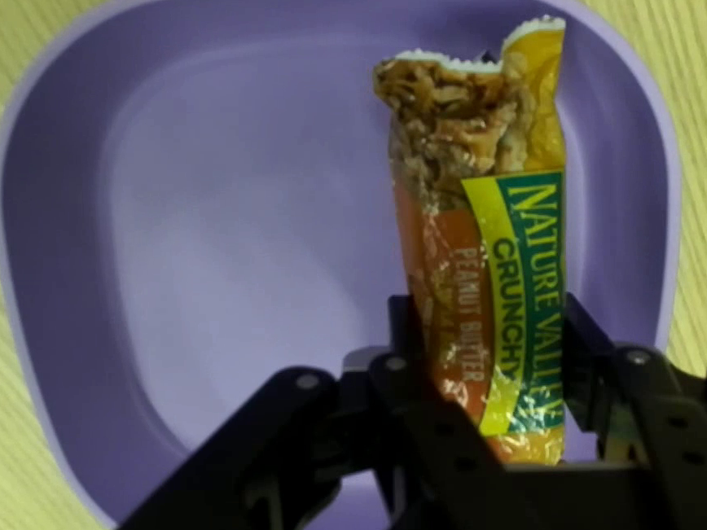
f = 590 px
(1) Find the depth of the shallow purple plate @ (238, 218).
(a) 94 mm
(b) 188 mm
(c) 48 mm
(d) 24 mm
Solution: b
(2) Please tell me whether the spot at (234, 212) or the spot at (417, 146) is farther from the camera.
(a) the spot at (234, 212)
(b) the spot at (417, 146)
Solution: a
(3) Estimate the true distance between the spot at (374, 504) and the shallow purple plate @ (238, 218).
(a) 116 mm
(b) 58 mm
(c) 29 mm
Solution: a
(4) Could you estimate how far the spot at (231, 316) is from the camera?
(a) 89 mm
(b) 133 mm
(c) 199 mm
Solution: c
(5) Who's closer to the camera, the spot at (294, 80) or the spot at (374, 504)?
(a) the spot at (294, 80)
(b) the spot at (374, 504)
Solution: a
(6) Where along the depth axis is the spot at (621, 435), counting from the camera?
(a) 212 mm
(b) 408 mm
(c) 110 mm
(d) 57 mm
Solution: c
